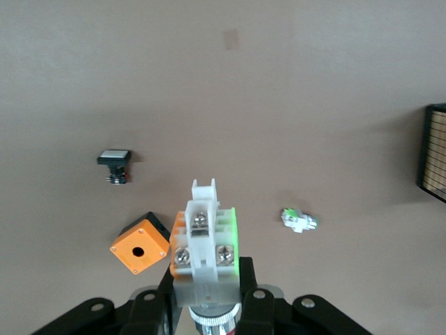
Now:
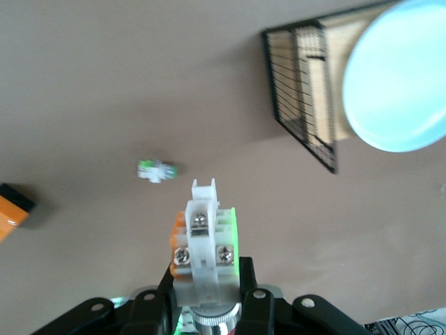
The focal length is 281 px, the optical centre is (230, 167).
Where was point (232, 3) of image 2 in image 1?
[407, 79]
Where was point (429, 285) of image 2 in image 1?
out of view
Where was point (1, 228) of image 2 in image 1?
[151, 258]
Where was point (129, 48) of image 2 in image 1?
[304, 107]
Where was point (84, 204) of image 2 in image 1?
hidden
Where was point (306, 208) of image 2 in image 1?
[422, 274]
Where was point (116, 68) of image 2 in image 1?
[287, 123]
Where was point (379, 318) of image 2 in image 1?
out of view
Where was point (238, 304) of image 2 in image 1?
moved
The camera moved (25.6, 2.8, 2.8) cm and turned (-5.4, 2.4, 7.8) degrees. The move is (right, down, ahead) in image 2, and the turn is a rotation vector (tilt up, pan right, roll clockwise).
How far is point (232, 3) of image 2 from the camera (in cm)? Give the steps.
In image 1: (407, 79)
Lens distortion: small
Without the rotation = (407, 79) rotated by (5.4, -2.4, -7.8) degrees = (382, 28)
Parallax in x = 382 - 232 = 150 px
Pixels from centre = 382 - 230 = 152 px
Depth = (focal length × move right - pixels from centre × move ahead) / parallax = (281 × 25.6 - 152 × 2.8) / 150 = (7193.6 - 425.6) / 150 = 6768 / 150 = 45.1 cm
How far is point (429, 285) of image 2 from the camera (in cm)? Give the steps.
In image 1: out of view, so can't triangulate
Estimated depth ≈ 77.4 cm
